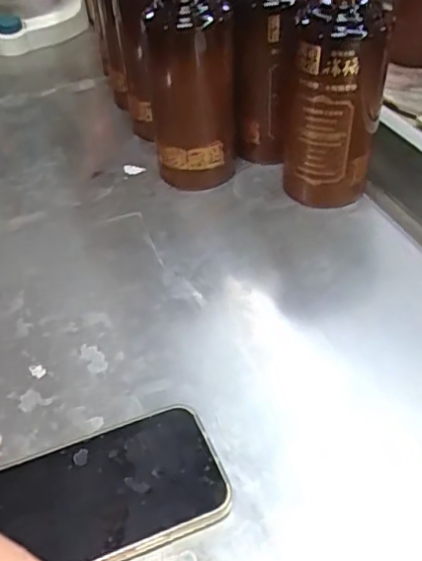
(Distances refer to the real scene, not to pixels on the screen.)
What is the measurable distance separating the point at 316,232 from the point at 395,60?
27.5cm

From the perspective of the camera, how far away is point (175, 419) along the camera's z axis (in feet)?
1.14

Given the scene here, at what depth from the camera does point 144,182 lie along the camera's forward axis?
22.57 inches

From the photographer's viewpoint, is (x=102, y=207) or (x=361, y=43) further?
(x=102, y=207)

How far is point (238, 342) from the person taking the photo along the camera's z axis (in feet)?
1.34

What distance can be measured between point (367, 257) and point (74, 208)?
280mm

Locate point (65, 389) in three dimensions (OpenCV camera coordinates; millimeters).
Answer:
(-100, 75, 378)

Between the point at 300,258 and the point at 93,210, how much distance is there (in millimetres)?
204

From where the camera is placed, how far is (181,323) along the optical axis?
0.42 meters

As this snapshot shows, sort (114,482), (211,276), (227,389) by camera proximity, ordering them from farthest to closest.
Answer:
(211,276)
(227,389)
(114,482)

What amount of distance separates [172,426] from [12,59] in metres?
0.67

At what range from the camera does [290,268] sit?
470 mm

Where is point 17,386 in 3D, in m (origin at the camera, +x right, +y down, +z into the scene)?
(-0.135, 0.074, 0.381)

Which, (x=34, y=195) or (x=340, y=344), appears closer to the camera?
(x=340, y=344)

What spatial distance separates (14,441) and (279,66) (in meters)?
0.38

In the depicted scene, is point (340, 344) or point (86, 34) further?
point (86, 34)

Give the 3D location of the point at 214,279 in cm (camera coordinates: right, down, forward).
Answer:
(0.3, -0.1, 46.2)

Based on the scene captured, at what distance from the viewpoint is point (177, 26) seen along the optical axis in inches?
17.97

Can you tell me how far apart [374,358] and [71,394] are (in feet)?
0.70

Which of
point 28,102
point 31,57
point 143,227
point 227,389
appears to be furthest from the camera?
point 31,57

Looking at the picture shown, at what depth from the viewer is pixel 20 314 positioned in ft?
1.41

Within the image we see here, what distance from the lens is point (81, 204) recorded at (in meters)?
0.54

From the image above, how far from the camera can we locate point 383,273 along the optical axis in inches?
17.86
